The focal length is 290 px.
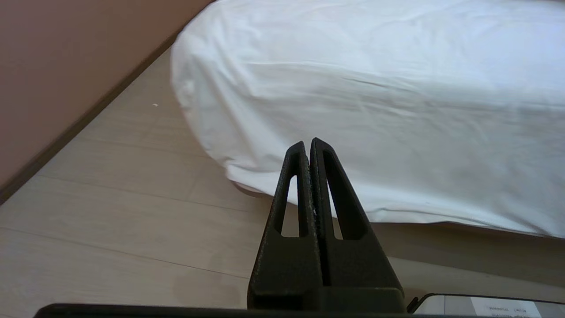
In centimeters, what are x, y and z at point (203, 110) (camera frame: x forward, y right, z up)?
(49.9, -13.6, 9.1)

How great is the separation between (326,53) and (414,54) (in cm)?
12.0

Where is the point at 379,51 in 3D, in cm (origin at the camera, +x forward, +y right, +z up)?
(40.6, 13.7, 15.9)

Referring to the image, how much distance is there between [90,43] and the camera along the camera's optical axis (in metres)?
1.129

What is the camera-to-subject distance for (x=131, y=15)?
1.317m

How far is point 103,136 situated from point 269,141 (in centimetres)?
90.5

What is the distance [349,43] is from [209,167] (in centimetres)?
69.9

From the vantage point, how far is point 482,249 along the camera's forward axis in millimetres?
783

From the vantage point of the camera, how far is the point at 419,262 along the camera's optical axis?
765mm

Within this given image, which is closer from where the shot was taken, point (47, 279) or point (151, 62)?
point (47, 279)

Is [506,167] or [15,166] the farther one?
[15,166]

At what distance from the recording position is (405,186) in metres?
0.504

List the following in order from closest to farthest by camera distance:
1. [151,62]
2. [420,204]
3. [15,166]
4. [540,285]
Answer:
[420,204]
[540,285]
[15,166]
[151,62]

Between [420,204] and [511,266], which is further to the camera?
[511,266]

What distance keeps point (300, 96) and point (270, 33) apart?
0.110m

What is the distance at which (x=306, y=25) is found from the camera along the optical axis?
0.442 meters

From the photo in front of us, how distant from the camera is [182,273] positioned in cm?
74.7

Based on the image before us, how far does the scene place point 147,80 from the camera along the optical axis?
4.429ft

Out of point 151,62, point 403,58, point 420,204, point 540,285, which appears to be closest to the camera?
point 403,58

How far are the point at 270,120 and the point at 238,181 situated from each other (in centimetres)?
14.4

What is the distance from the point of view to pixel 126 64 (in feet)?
4.363

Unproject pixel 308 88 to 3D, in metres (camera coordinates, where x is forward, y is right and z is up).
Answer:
(0.425, 0.038, 0.111)

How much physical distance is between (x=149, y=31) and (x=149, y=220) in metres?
1.067
